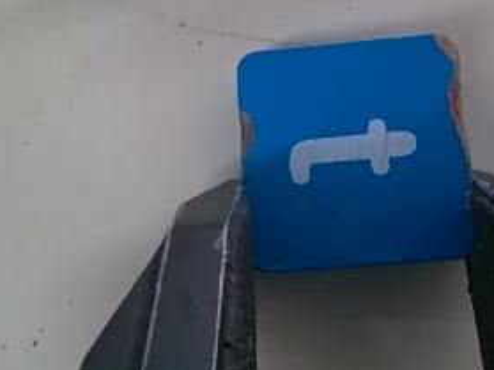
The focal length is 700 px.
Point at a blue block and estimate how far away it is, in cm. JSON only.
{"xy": [356, 153], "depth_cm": 9.3}
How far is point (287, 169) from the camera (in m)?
0.093
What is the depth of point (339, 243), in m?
0.091
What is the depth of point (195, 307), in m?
0.068
